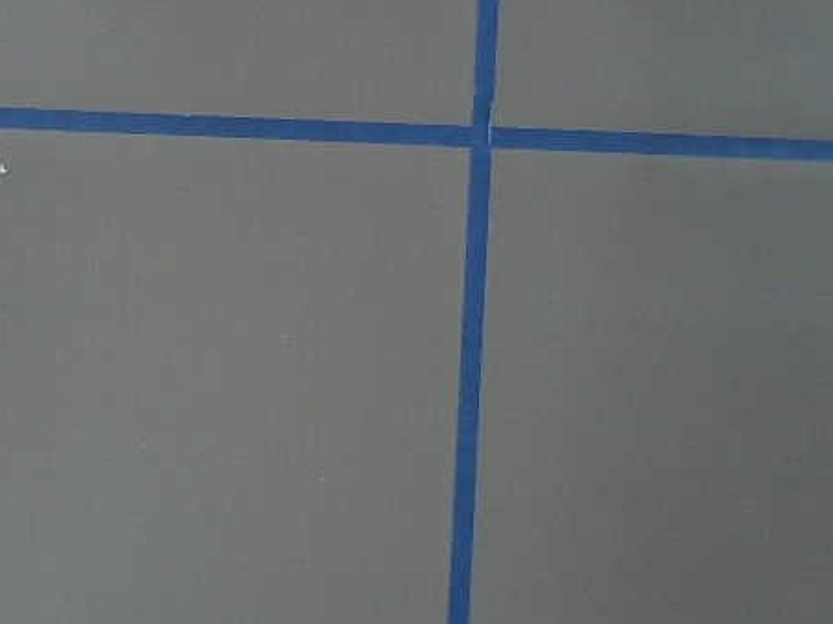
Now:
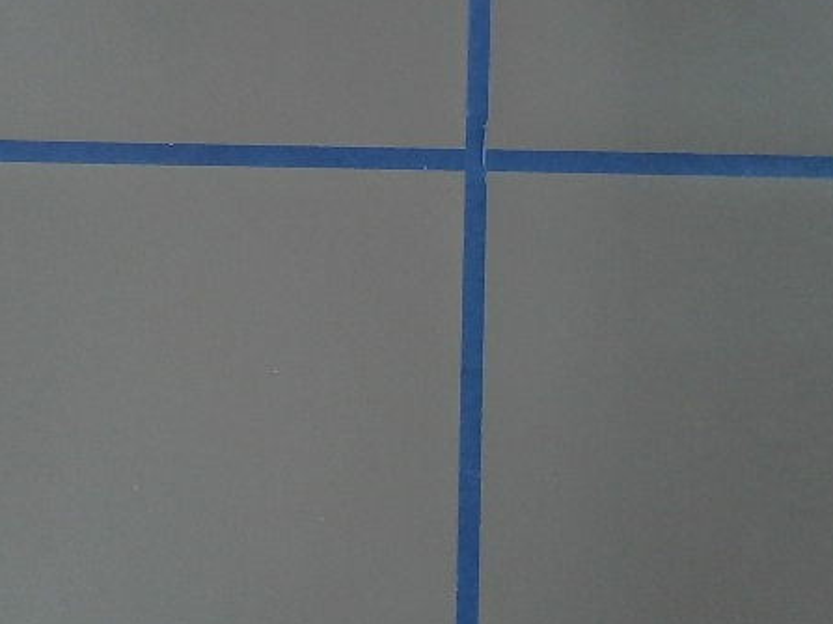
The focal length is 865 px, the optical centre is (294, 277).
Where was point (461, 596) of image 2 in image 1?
[458, 558]
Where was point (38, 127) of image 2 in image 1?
[58, 97]
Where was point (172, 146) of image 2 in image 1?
[188, 117]
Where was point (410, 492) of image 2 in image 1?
[411, 457]
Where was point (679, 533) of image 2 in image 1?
[670, 501]
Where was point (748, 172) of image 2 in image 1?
[744, 154]
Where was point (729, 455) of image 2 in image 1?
[720, 427]
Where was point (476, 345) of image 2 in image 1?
[477, 316]
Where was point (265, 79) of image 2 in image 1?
[279, 54]
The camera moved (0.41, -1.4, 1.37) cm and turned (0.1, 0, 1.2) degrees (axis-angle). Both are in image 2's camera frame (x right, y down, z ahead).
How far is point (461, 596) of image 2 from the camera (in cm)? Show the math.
In image 1: (458, 558)
Lens distortion: small
With the camera's turn undone = (458, 558) rotated by (-0.1, 0, -1.2) degrees = (464, 556)
Disparity in y = 556 − 596 = -40 px
Pixels from centre = 556 − 277 = 279 px
Depth = (focal length × move down − pixels from centre × move ahead) / disparity = (865 × (-1.4) − 279 × 1.37) / (-40) = (-1211 − 382.23) / (-40) = -1593.23 / (-40) = 39.8 cm
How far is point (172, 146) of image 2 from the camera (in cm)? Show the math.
In image 1: (188, 117)
Lens distortion: small
With the camera's turn undone = (188, 117) rotated by (-0.1, 0, -1.2) degrees = (185, 121)
Disparity in y = 121 − 146 = -25 px
Pixels from centre = 121 − 277 = -156 px
Depth = (focal length × move down − pixels from centre × move ahead) / disparity = (865 × (-1.4) − (-156) × 1.37) / (-25) = (-1211 − (-213.72)) / (-25) = -997.28 / (-25) = 39.9 cm
